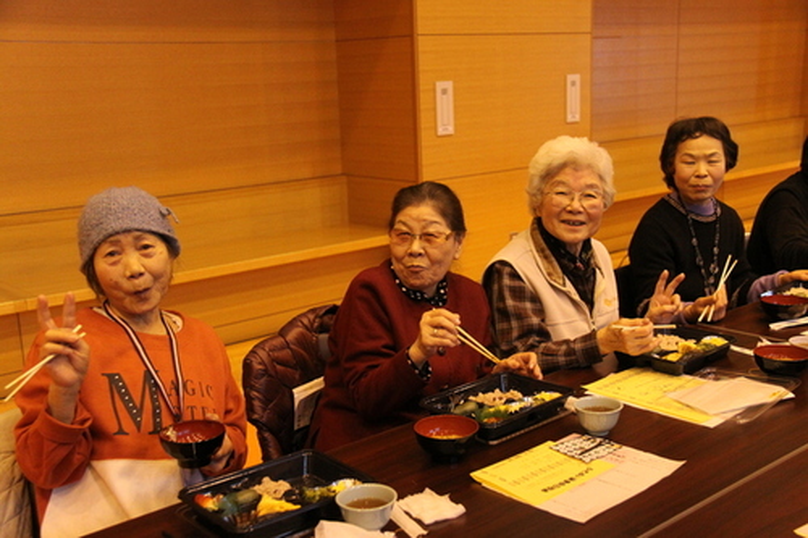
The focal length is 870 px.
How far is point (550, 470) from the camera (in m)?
1.575
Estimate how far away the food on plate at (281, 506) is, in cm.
142.6
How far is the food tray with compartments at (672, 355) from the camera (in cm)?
214.1
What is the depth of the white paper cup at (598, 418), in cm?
175.4
